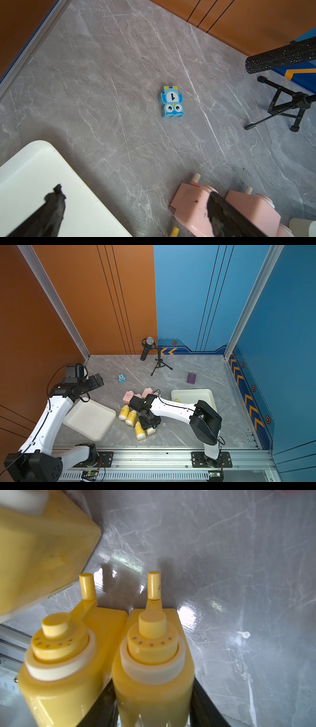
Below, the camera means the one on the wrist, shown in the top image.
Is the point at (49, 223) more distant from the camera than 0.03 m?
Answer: Yes.
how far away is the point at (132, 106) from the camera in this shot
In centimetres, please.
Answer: It's about 33.1 cm away.
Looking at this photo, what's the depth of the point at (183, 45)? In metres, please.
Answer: 0.425 m from the camera.
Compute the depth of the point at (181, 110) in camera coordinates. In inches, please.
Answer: 13.8 in, roughly.
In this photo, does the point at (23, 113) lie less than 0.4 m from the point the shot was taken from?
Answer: Yes.
